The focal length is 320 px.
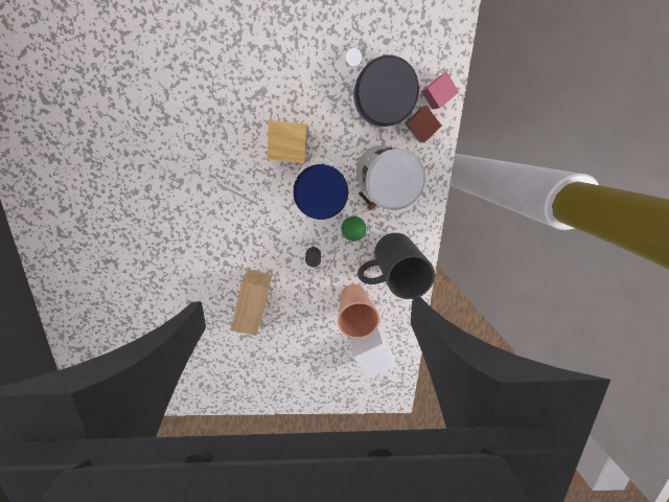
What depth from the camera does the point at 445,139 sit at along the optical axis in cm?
47.3

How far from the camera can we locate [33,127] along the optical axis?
44.0 centimetres

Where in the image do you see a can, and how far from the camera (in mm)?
[320,188], 369 mm

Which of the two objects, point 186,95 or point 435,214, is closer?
point 186,95

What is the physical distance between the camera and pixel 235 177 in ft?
1.57

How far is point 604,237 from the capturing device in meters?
0.41

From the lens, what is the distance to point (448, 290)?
1.64 m

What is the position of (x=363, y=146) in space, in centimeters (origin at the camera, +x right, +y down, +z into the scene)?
(4.3, -15.5, 47.1)

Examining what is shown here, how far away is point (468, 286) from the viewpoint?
1167mm

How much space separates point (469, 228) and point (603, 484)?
118.8cm

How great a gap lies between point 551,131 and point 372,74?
60.5 cm

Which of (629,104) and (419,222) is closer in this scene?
(419,222)

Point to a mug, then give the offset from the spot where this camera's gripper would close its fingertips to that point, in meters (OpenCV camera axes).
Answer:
(406,272), offset (0.128, 0.011, 0.392)

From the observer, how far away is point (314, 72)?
17.07 inches

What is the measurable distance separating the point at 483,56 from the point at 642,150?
0.73m

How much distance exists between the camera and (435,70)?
1.444ft

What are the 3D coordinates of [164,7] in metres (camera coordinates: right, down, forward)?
(-0.215, -0.308, 0.400)

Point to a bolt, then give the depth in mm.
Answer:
[368,202], 492 mm

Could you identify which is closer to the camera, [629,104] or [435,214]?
[435,214]

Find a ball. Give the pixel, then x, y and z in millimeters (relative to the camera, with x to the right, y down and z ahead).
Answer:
(353,228), at (29, -34, 475)

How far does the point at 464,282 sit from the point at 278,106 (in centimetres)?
100.2

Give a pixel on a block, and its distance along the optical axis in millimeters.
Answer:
[286,141], 417 millimeters

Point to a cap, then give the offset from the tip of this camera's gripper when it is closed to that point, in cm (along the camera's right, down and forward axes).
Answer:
(313, 256), offset (-2.4, -1.5, 37.6)
